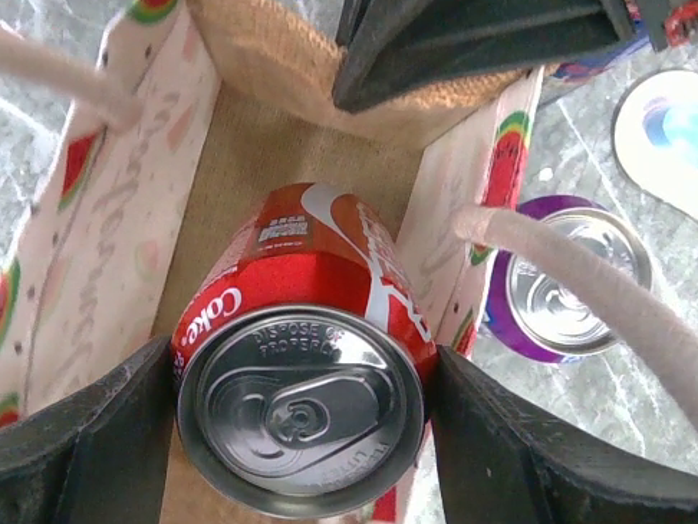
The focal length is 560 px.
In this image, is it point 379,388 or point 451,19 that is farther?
point 451,19

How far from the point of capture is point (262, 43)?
0.616 feet

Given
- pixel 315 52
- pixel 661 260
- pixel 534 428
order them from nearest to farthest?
pixel 534 428, pixel 315 52, pixel 661 260

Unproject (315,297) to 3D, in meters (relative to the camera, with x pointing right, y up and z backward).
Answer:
(-0.007, -0.007, -0.116)

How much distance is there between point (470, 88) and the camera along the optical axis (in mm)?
190

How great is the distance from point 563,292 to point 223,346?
0.459ft

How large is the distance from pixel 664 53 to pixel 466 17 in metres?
0.249

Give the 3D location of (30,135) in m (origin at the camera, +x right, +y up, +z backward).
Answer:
(-0.174, 0.069, -0.299)

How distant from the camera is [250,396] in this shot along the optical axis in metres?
0.118

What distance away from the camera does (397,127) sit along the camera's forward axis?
0.261 m

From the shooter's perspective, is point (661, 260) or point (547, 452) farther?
point (661, 260)

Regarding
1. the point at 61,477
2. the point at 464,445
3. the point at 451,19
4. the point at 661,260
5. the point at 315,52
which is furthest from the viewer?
the point at 661,260

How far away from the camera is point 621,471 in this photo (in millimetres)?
75

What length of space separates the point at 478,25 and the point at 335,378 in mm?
89

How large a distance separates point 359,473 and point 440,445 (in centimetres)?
2.1

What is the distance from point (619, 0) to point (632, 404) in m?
0.269

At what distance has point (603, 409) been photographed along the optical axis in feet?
1.075

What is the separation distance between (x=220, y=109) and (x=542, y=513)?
26.2cm

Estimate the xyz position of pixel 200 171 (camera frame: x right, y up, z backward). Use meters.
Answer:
(-0.079, 0.048, -0.296)

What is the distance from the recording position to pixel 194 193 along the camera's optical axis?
0.296m

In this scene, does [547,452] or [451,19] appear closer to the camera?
[547,452]

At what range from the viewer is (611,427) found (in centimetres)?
32.8

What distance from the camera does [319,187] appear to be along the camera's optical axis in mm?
194
